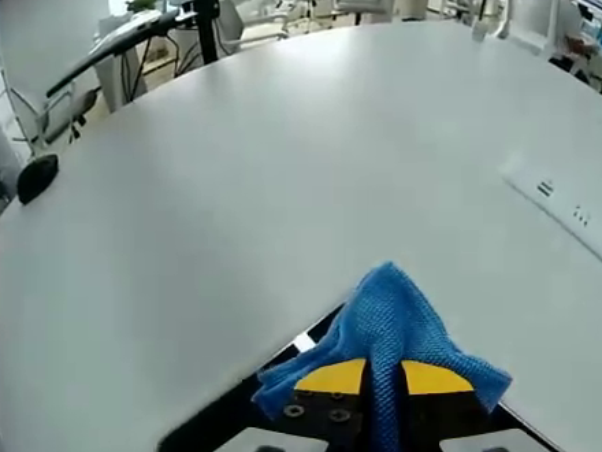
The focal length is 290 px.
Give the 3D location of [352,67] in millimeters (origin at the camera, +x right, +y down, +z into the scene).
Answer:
(61, -222, 357)

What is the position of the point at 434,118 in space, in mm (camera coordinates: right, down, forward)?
(133, -114, 261)

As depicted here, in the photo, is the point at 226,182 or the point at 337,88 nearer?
the point at 226,182

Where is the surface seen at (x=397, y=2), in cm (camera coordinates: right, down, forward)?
(117.8, -331.4, 312.5)

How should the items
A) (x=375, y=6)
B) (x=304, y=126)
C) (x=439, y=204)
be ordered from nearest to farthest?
1. (x=439, y=204)
2. (x=304, y=126)
3. (x=375, y=6)

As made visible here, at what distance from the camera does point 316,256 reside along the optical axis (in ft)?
0.577

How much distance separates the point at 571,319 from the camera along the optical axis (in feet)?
0.387

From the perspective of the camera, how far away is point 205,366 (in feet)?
0.463

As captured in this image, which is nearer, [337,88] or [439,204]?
[439,204]

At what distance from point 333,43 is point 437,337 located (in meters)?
0.505

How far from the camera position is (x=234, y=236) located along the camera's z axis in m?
0.193

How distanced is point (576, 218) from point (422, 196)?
0.150m

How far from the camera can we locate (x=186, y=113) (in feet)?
1.049

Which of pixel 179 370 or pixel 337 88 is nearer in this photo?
pixel 179 370

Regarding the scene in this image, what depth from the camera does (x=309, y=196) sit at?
0.207 metres

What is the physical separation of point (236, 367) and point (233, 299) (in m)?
0.041

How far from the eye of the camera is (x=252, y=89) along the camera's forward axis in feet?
1.100

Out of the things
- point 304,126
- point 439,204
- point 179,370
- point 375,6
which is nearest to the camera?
point 179,370

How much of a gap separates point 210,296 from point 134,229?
10.1 centimetres

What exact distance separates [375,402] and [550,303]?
137 mm

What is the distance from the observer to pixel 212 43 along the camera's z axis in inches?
22.82

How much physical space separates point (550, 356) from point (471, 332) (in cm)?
5.8

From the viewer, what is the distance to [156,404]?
12.8cm
